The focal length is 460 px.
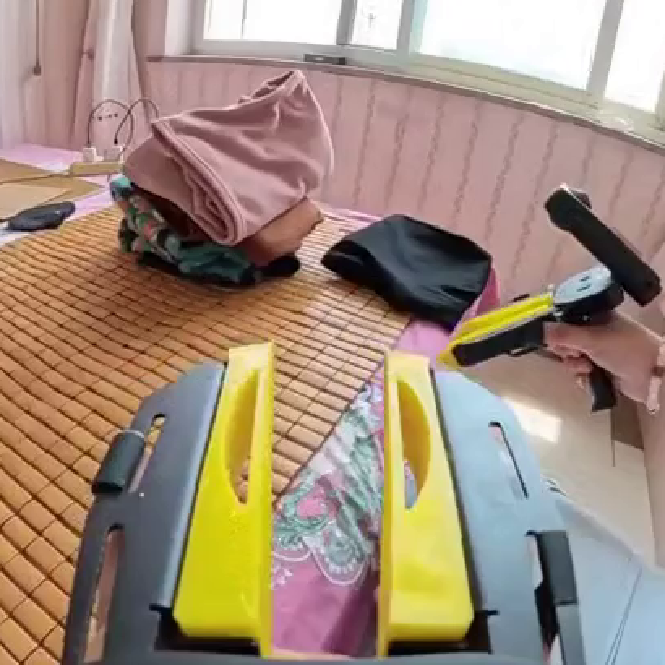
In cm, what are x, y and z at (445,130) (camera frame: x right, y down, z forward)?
(41.0, -73.7, 155.2)

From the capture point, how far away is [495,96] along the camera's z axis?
4.705 ft

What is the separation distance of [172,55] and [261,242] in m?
1.72

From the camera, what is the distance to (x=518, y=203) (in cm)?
157.0

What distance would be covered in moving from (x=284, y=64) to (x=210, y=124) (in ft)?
4.19

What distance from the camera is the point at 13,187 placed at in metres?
1.21

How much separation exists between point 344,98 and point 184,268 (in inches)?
47.03

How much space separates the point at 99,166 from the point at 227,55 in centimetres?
97.2

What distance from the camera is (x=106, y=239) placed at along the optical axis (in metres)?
0.94

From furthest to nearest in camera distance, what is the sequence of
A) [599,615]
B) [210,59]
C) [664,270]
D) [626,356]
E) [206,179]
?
[210,59]
[664,270]
[206,179]
[626,356]
[599,615]

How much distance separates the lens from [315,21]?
1.74 metres

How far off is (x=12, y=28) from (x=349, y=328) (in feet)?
6.87

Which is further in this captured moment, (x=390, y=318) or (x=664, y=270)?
(x=664, y=270)

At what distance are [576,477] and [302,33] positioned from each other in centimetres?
205.8

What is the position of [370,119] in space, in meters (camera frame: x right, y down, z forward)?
(0.145, -0.813, 1.640)

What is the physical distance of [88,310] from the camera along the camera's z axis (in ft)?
2.29

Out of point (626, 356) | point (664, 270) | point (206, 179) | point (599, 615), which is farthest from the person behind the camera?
point (664, 270)

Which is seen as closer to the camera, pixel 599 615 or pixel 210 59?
pixel 599 615

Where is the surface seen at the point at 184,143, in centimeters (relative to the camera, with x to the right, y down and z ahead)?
(-23.5, -30.1, 67.3)

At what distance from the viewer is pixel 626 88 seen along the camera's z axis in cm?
140.5

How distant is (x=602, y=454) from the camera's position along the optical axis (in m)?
1.38

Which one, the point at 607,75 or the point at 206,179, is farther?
the point at 607,75

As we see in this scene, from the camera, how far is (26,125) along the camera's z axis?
1.76 metres
